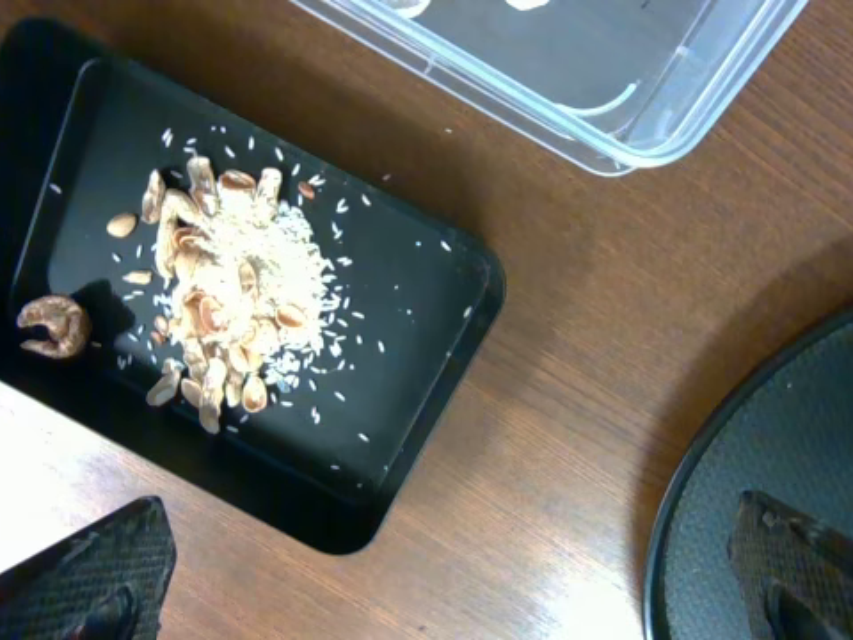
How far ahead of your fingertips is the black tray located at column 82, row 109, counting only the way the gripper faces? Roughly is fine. 256 mm.
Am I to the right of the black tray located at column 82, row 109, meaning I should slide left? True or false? True.
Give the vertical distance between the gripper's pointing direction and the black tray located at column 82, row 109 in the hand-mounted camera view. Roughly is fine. Up: 40 mm.
